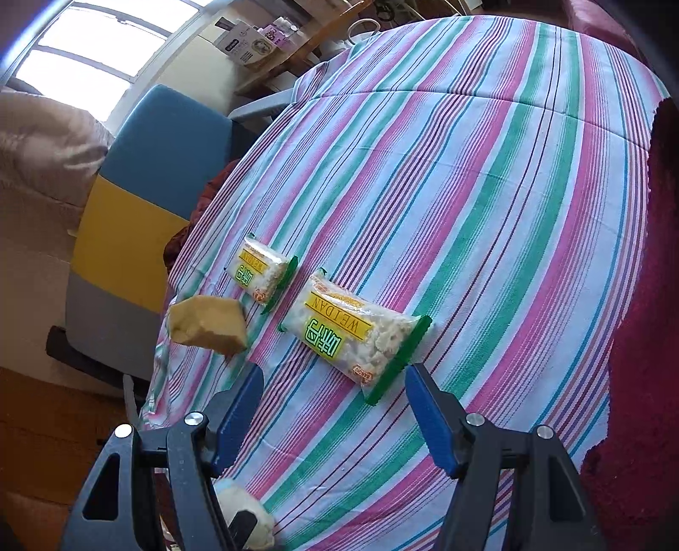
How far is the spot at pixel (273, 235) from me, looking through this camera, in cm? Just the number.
28.3
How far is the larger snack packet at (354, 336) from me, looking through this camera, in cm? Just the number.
15.3
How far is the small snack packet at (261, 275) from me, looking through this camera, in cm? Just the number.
24.4
